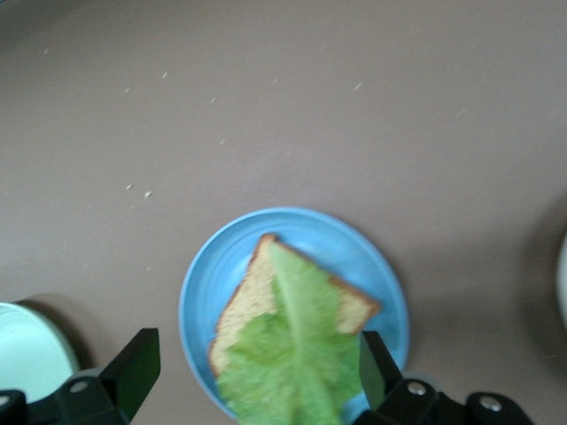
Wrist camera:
Give the 3D distance separating the surface at (107, 129) and the bread slice at (248, 305). Measure in centimetres.
24.6 centimetres

I'd like the distance from the camera to the surface at (83, 232). Measure in centimetres.
37.8 centimetres

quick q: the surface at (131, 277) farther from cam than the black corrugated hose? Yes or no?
I can't tell, because I don't see any black corrugated hose.

Any lettuce leaf in view? Yes or no?
yes

Okay, the surface at (69, 25) versus the surface at (372, 352): which one's closer to the camera?
the surface at (372, 352)

